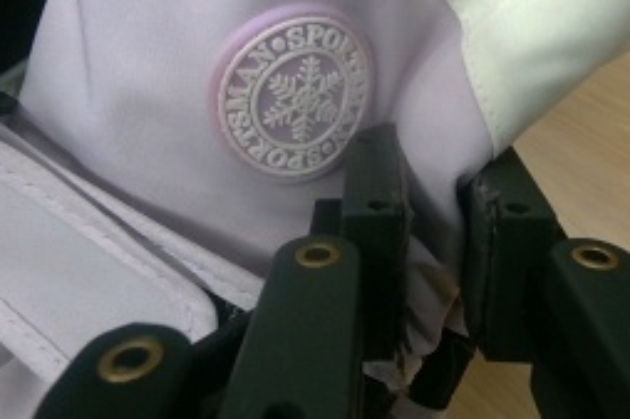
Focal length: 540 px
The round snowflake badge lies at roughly 9.1 cm from the camera.
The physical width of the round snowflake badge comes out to 2.5 cm.
